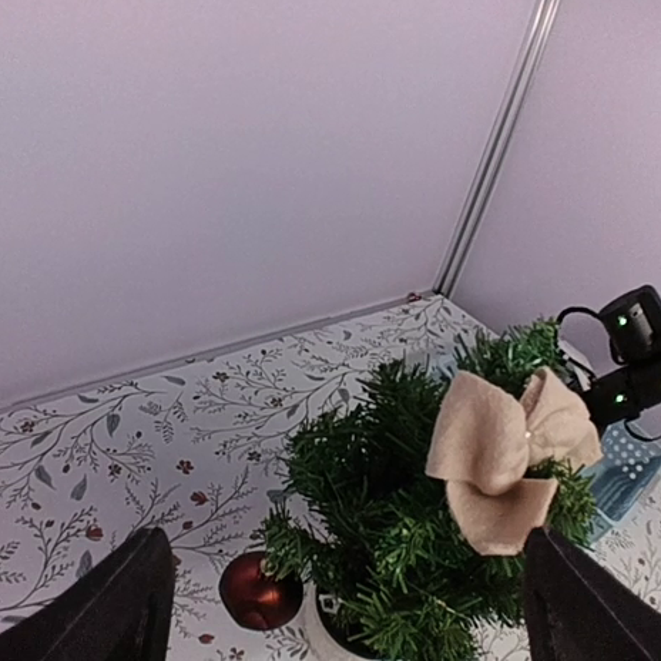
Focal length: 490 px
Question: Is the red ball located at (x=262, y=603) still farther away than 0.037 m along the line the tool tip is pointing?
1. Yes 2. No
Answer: 1

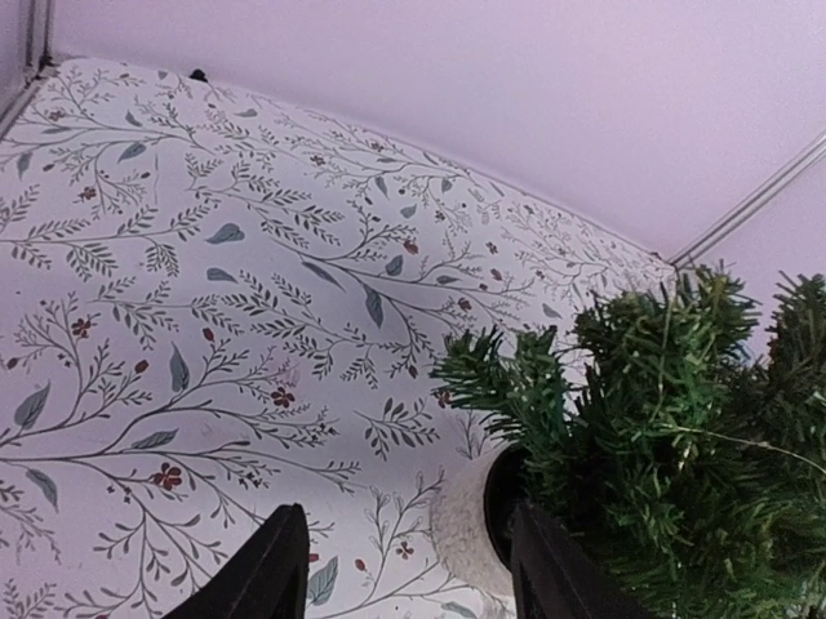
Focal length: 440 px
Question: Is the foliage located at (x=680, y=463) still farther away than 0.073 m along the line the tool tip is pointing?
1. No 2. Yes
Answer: 1

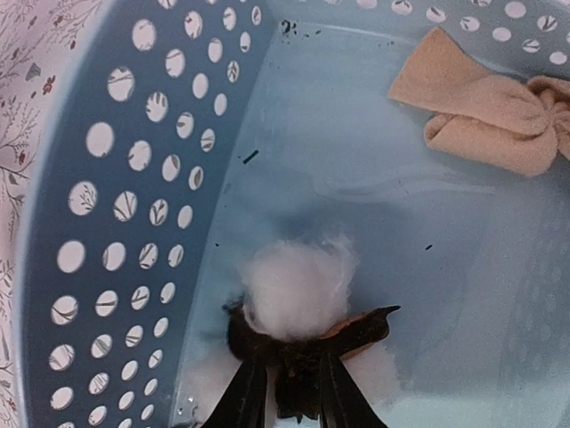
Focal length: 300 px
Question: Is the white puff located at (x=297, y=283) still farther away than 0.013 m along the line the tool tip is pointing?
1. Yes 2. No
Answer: 1

